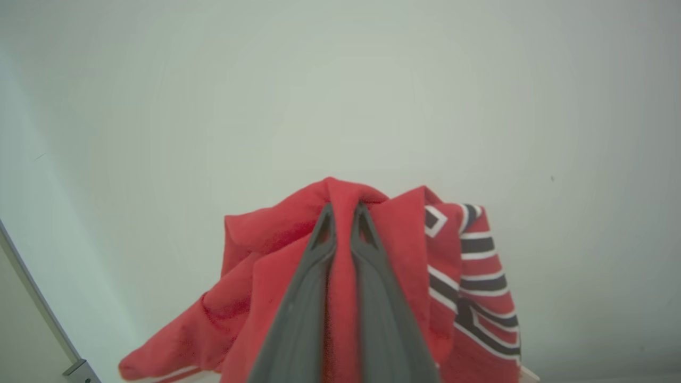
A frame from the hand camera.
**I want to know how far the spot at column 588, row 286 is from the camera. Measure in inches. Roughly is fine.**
Close to 16 in.

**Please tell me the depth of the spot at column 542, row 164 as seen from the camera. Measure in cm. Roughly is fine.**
Its depth is about 39 cm.

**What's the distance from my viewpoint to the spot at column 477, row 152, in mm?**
Around 402 mm.

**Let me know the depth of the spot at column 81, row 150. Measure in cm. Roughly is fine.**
The camera is 53 cm from the spot at column 81, row 150.

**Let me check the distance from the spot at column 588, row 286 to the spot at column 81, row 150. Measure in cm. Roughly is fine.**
About 100 cm, straight-line.

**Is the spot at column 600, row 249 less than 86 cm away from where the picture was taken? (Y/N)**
Y.

